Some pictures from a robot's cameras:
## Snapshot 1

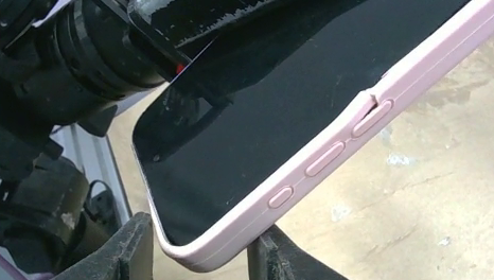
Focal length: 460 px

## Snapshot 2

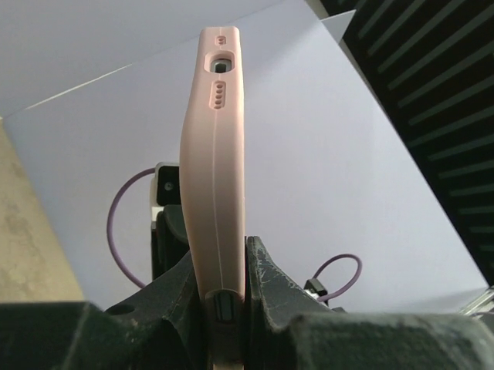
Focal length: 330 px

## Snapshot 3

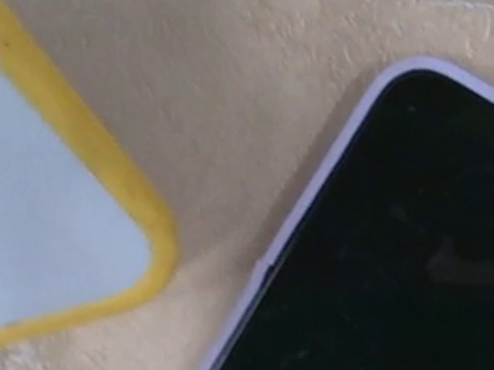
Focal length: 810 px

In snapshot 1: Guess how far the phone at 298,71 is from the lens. 12.9 centimetres.
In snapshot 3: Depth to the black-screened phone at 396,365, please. 18.6 centimetres.
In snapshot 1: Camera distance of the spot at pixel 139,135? 16.1 centimetres.
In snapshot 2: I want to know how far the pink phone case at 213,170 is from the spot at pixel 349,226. 86.8 centimetres.
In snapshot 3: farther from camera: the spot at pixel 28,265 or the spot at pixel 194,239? The spot at pixel 194,239.
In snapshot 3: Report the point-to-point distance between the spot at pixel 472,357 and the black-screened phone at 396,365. 1.8 centimetres.
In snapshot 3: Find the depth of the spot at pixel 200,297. 21.2 centimetres.
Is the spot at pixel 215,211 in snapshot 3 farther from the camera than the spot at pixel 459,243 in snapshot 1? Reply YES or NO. NO.
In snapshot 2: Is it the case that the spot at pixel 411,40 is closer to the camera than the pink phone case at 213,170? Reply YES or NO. NO.
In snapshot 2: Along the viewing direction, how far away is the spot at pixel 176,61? 90.6 centimetres.
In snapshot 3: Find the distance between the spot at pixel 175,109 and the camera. 21.5 centimetres.
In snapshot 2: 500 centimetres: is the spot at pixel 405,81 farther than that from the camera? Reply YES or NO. NO.
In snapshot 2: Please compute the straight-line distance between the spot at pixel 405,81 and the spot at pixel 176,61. 217.3 centimetres.
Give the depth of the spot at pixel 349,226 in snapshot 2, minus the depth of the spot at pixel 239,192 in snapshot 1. 76.1 centimetres.
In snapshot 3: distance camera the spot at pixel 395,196 18.8 centimetres.
